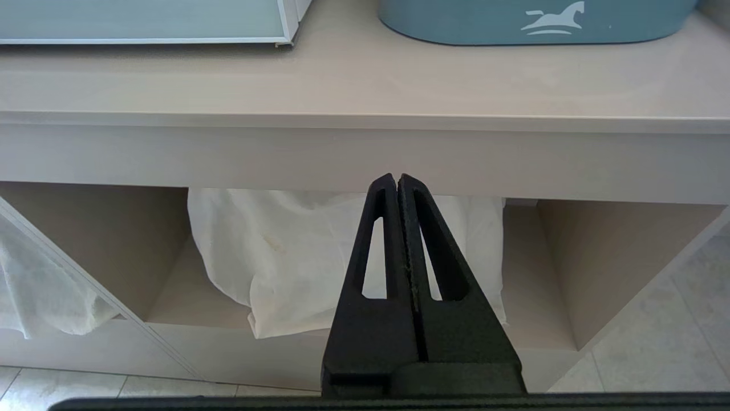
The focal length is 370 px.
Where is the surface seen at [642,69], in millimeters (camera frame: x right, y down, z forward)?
(250, -123, 335)

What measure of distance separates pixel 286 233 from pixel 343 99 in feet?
1.09

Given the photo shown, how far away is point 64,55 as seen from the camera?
395 millimetres

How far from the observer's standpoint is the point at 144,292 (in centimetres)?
71.6

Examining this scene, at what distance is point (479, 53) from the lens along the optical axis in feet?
1.20

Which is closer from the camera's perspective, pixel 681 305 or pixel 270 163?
pixel 270 163

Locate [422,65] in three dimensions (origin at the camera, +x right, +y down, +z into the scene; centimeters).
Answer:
(5.2, -13.3, 35.4)

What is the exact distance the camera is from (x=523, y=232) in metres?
0.81

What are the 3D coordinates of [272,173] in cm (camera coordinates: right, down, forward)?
(-9.5, -3.2, 37.1)

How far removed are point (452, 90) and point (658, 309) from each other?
1179mm

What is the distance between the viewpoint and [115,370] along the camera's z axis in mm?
996

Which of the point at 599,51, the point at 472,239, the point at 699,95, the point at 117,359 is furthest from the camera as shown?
the point at 117,359

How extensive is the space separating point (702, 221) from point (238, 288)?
2.293 ft

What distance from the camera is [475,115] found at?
298mm

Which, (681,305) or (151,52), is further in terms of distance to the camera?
(681,305)

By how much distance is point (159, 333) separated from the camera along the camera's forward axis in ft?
2.50

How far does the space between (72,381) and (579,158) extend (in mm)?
1359

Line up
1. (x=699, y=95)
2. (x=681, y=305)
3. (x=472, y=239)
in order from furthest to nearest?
(x=681, y=305) > (x=472, y=239) > (x=699, y=95)

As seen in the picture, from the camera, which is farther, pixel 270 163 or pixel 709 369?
pixel 709 369

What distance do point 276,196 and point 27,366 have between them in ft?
3.50

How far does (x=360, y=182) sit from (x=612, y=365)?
1.05 meters

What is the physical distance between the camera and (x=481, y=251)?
0.61 metres

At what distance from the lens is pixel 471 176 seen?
0.35 meters
